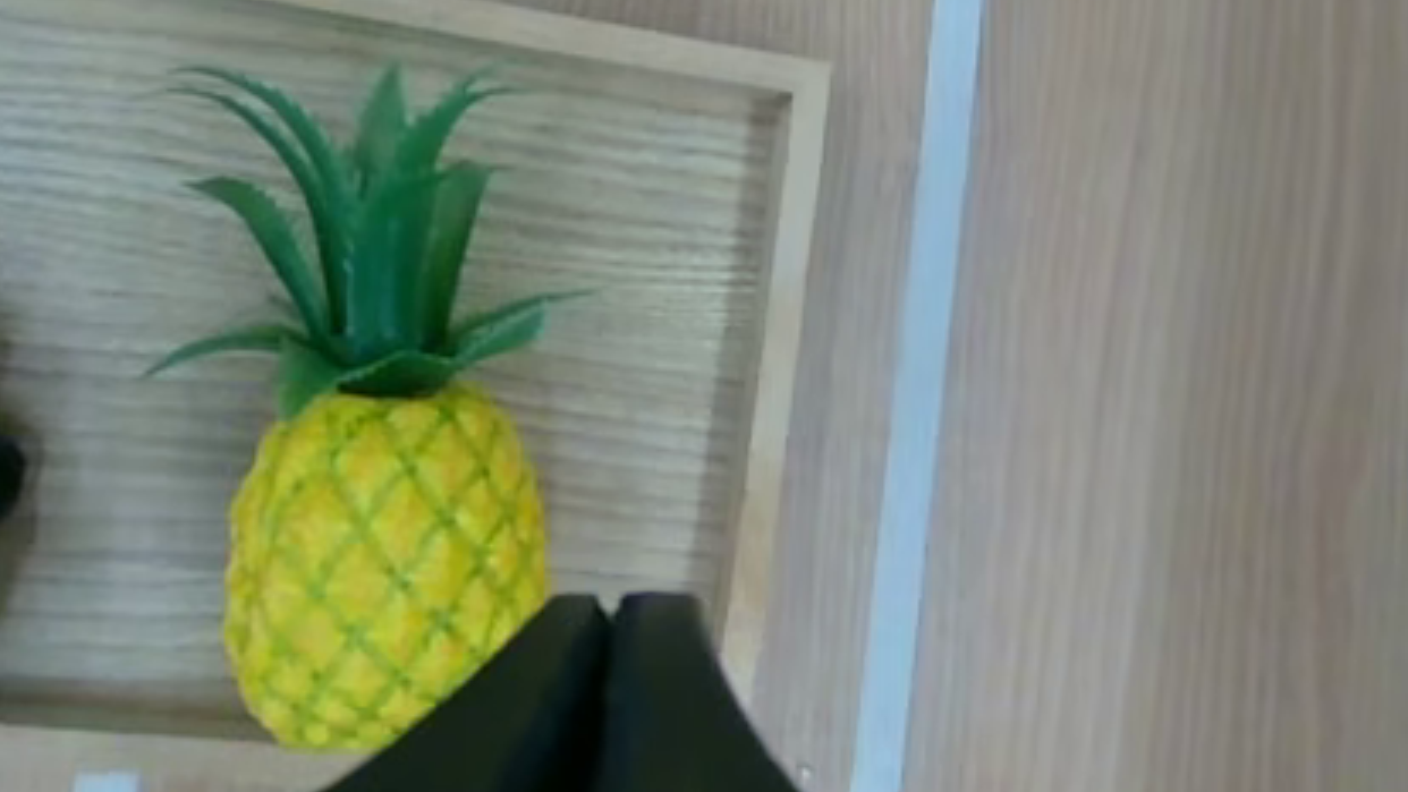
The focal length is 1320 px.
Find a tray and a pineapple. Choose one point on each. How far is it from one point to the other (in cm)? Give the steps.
Tray: at (18, 42), depth: about 26.3 cm
Pineapple: at (389, 569), depth: about 22.0 cm
Offset across the image: about 13.0 cm
Depth offset = 26.3 - 22.0 = 4.3 cm
Straight-line distance = sqrt(offset across the image^2 + depth offset^2) = sqrt(13.0^2 + 4.3^2) = 13.7 cm
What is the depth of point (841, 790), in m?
0.30
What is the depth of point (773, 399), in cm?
27.8
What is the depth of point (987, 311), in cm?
31.4
